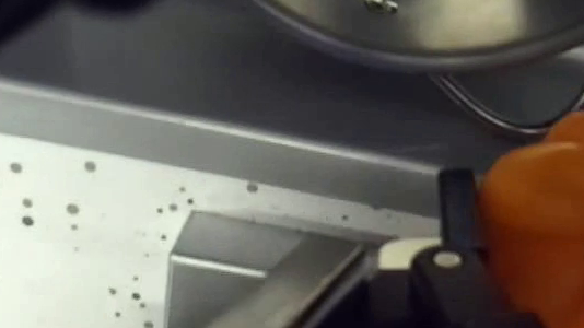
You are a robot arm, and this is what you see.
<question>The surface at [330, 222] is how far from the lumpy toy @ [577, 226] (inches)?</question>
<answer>Around 2.9 in, point to point.</answer>
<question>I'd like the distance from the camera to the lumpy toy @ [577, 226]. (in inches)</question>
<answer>About 5.7 in.</answer>
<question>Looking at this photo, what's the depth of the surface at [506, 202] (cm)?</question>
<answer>The depth is 15.0 cm.</answer>
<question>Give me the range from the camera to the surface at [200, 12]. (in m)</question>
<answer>I'd say 0.217 m.</answer>
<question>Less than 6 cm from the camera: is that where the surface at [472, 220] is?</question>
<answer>No</answer>
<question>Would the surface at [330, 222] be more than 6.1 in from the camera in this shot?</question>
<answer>Yes</answer>
